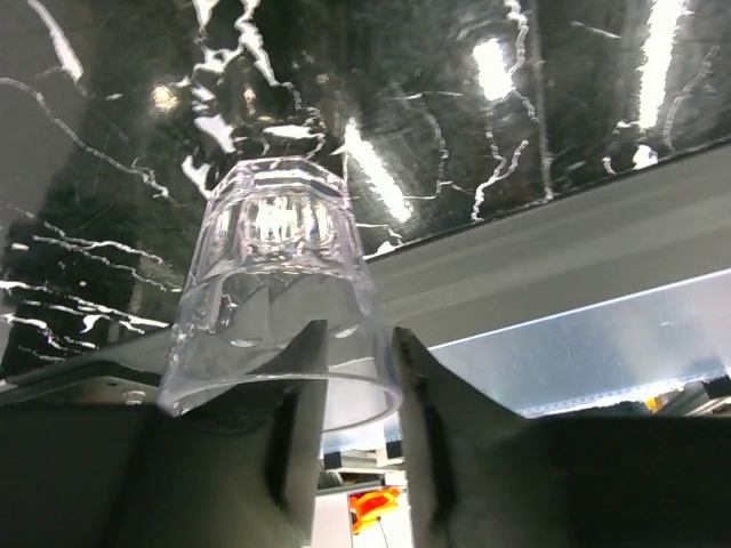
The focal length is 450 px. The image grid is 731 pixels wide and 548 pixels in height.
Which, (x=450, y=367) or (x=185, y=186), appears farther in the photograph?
(x=450, y=367)

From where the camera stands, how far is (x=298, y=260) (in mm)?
119

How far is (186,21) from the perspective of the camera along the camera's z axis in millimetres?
97

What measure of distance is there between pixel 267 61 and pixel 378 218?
2.96 inches

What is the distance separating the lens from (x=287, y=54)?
10.7 centimetres

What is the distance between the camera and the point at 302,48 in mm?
106

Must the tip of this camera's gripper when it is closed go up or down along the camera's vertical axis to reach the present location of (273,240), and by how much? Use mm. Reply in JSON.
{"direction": "up", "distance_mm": 30}

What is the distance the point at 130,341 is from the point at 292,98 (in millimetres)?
183

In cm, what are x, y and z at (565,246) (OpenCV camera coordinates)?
(9.1, -1.5, 20.3)

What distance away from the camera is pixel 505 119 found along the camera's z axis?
0.438ft

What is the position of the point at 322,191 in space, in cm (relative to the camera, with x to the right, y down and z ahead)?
(-1.4, -2.7, 13.7)

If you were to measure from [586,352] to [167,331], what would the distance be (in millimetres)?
316

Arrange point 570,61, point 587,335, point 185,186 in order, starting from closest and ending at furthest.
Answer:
point 570,61 < point 185,186 < point 587,335

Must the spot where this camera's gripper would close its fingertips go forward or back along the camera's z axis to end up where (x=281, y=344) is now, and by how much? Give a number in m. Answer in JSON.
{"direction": "back", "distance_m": 0.046}

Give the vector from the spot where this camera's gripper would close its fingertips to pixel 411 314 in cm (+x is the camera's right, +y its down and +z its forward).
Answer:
(2.7, 0.1, 10.0)

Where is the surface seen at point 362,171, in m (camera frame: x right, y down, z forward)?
(-0.001, -0.035, 0.146)

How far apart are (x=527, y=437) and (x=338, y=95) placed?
0.343 feet

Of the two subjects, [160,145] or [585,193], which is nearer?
[160,145]

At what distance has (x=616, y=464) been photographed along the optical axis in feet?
0.104

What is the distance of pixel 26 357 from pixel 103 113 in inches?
7.67

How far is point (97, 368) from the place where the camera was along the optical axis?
261mm

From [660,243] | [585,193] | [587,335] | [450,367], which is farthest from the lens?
[450,367]

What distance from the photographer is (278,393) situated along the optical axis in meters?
0.088

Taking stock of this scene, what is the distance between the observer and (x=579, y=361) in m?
0.389

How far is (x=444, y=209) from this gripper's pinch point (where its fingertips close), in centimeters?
5.9

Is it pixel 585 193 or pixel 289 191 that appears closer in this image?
pixel 289 191

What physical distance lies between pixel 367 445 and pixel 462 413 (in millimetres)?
661
